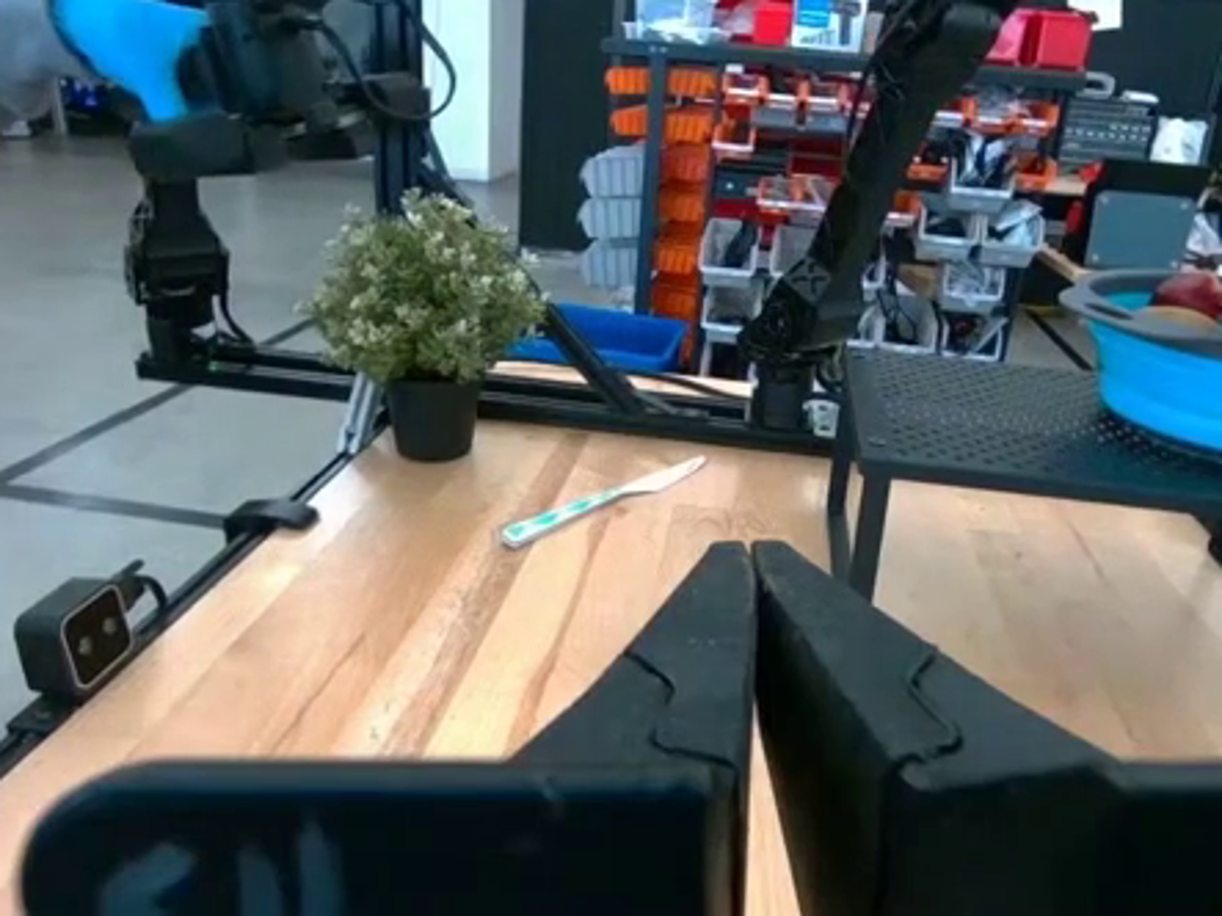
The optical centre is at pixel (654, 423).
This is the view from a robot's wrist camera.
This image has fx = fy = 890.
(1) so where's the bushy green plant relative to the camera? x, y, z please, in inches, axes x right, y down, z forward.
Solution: -6.9, -3.5, 26.3
